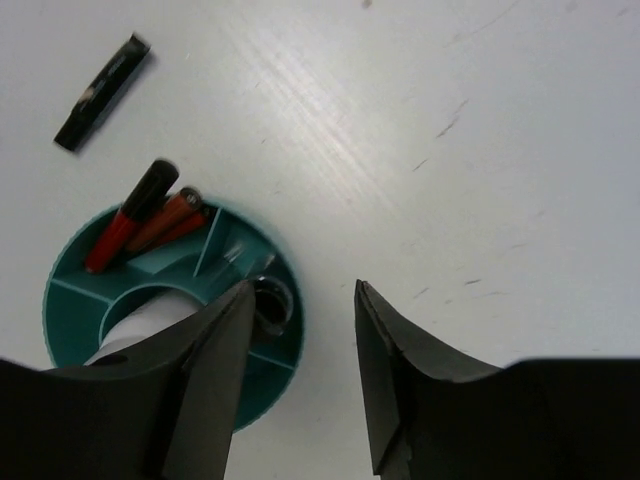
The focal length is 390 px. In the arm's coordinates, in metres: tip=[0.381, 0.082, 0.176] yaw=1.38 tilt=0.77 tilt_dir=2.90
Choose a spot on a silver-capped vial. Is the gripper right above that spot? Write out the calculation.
Silver-capped vial: pixel (268, 300)
Spot straight below the gripper: (301, 241)
Error right in the picture ≈ -0.017 m
Error up in the picture ≈ -0.018 m
Picture right, in the arm's axes = (cos(yaw), sin(yaw)) = (cos(1.38), sin(1.38)) = (0.190, 0.982)
Picture up, in the arm's axes = (-sin(yaw), cos(yaw)) = (-0.982, 0.190)
Move = error right · picture right + error up · picture up = -0.017 · (0.190, 0.982) + (-0.018) · (-0.982, 0.190) = (0.014, -0.020) m
Goal = tip + move = (0.381, 0.082) + (0.014, -0.020) = (0.395, 0.062) m
Distance to move = √(0.014² + (-0.020)²) = 0.024 m
Lined up (within 0.02 m)? 0.024 ≥ 0.02, so no
